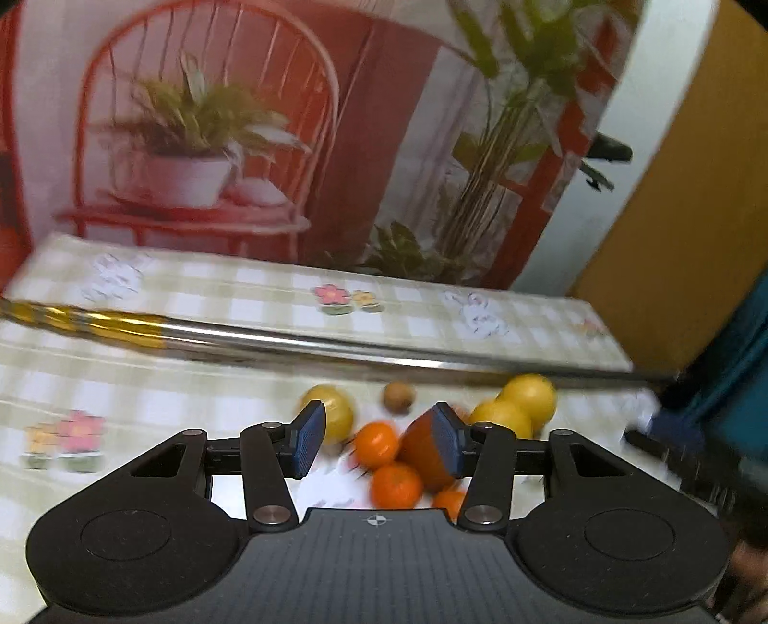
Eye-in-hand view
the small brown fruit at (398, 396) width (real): 3.0 cm
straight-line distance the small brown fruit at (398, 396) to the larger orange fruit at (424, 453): 6.6 cm
